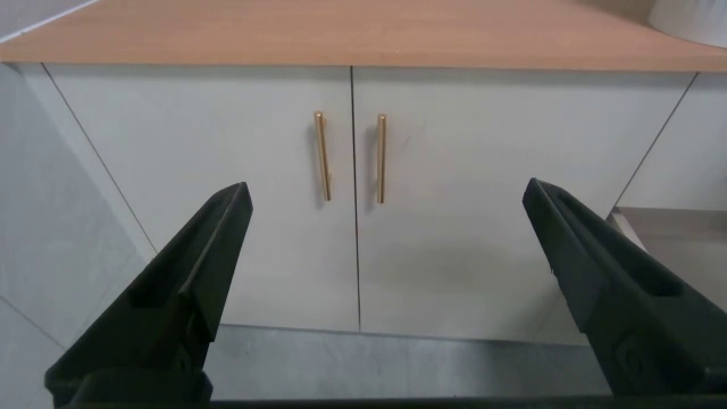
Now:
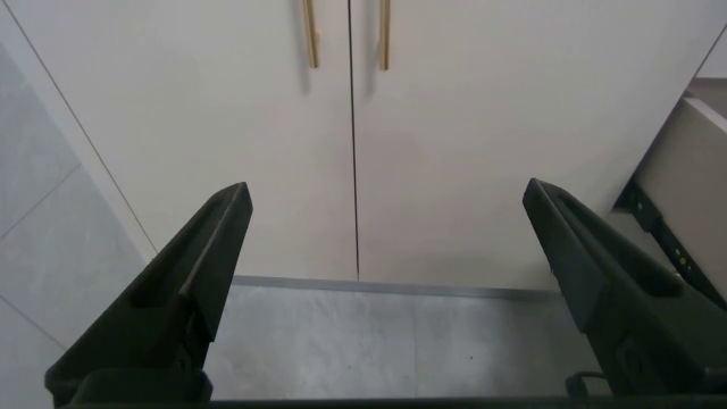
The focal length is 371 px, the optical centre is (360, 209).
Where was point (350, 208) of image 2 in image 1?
[353, 282]
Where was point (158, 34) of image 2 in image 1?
[208, 171]
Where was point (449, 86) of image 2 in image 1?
[431, 208]
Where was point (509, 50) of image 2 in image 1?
[475, 188]
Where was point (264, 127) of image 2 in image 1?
[286, 229]
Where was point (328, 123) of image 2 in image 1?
[337, 228]
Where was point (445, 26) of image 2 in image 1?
[427, 173]
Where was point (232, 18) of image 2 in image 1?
[266, 164]
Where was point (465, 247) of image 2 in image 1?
[448, 309]
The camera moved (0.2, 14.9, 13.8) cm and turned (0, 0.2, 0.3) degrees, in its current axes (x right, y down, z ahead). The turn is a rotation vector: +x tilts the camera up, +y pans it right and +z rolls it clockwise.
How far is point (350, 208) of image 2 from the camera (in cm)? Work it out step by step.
In image 1: (353, 282)
Lens distortion: small
Without the rotation = (353, 282) rotated by (0, -0.2, -0.3) degrees = (352, 282)
Parallax in y = 282 - 208 = 74 px
Pixels from centre = 282 - 209 = 73 px
Depth = (focal length * move down - pixels from centre * move ahead) / parallax = (371 * 14.9 - 73 * 13.8) / 74 = (5527.9 - 1007.4) / 74 = 4520.5 / 74 = 61.1 cm
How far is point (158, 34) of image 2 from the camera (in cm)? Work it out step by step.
In image 1: (208, 171)
Lens distortion: small
Without the rotation = (208, 171) rotated by (0, -0.2, -0.3) degrees = (206, 172)
Parallax in y = 172 - 34 = 138 px
Pixels from centre = 172 - 209 = -37 px
Depth = (focal length * move down - pixels from centre * move ahead) / parallax = (371 * 14.9 - (-37) * 13.8) / 138 = (5527.9 - (-510.6)) / 138 = 6038.5 / 138 = 43.8 cm
